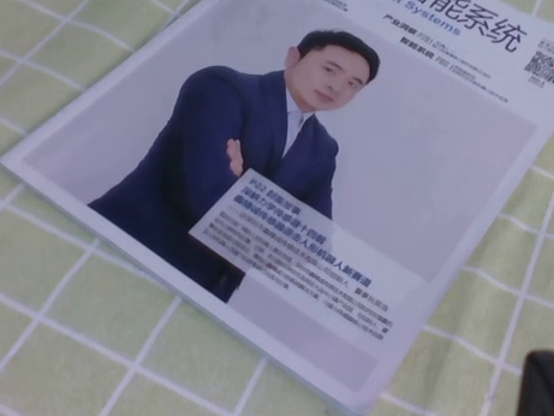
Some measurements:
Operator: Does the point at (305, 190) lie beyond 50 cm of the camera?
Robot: no
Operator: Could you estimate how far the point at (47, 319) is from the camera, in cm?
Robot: 32.6
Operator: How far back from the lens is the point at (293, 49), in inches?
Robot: 16.9
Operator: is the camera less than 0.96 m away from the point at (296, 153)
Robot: yes
